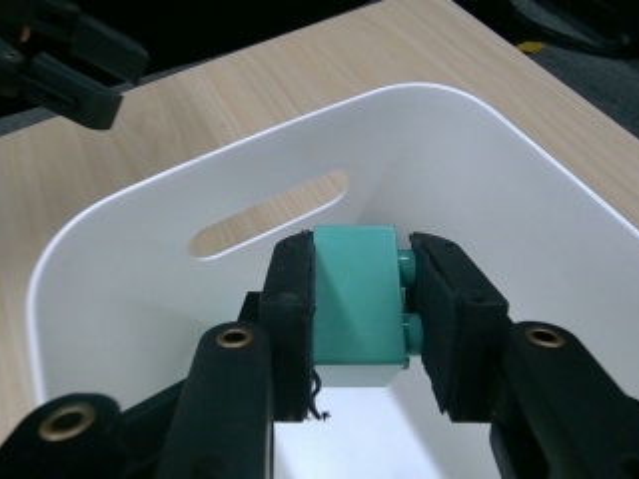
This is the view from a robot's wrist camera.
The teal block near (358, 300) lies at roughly 9.4cm from the camera.
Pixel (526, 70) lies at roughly 41.2cm from the camera.
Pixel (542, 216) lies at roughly 17.1cm from the camera.
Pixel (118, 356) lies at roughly 17.3cm from the camera.
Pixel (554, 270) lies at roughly 17.7cm from the camera.
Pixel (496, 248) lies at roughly 20.4cm from the camera.
